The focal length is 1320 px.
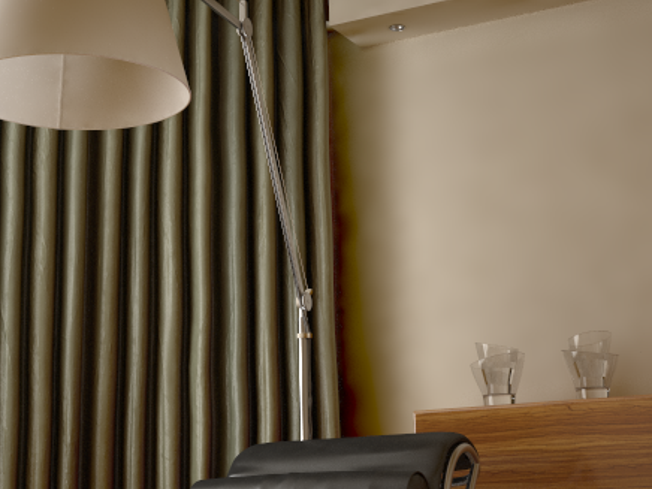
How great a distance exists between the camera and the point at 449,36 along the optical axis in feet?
14.1

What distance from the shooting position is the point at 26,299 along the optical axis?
3874 millimetres

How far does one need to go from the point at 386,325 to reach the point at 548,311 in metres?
0.54

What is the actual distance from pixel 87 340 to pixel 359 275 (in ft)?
2.99

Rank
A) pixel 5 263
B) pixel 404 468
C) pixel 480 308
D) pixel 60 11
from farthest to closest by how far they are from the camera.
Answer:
pixel 480 308, pixel 5 263, pixel 404 468, pixel 60 11

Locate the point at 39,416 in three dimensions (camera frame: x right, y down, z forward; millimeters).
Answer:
(-808, 485, 3744)

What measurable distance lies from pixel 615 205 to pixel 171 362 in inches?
55.1

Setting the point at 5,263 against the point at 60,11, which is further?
the point at 5,263

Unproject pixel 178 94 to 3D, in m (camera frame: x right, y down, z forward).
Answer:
(-0.30, -0.30, 2.66)

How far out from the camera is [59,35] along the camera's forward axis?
7.75ft

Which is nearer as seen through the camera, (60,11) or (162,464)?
(60,11)

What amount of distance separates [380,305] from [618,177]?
0.86 metres

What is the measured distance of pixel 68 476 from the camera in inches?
148

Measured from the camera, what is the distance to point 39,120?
2.75 metres

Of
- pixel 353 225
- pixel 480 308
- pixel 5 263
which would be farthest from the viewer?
pixel 353 225

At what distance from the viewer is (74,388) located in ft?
12.5

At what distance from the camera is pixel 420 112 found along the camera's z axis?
4.29 meters

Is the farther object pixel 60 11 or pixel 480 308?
pixel 480 308

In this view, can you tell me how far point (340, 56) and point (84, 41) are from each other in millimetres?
2182

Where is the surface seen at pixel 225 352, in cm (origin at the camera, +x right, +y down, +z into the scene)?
(-30, 32, 398)

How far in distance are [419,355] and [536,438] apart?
75 centimetres

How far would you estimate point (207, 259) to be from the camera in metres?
3.99

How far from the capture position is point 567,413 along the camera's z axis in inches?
135
